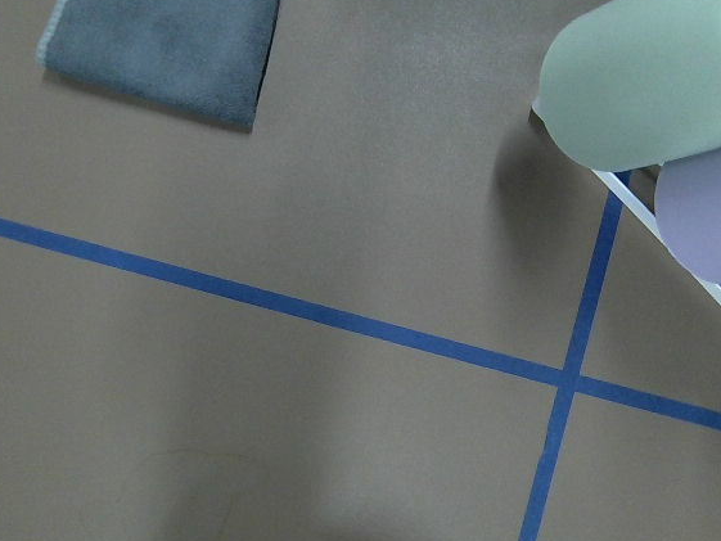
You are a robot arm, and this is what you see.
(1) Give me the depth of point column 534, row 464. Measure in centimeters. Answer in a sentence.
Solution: Point column 534, row 464 sits 33.5cm from the camera.
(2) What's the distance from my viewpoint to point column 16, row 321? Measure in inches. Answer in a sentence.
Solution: Along the camera's viewing axis, point column 16, row 321 is 13.5in out.
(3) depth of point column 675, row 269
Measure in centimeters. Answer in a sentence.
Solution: The estimated depth of point column 675, row 269 from the camera is 34.0cm.
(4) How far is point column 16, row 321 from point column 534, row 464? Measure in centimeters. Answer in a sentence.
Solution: distance from point column 16, row 321 to point column 534, row 464 is roughly 30.6cm
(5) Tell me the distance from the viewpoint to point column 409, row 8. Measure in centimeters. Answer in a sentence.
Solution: Relative to the camera, point column 409, row 8 sits at a depth of 35.1cm.
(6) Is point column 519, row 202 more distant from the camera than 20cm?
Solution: Yes.
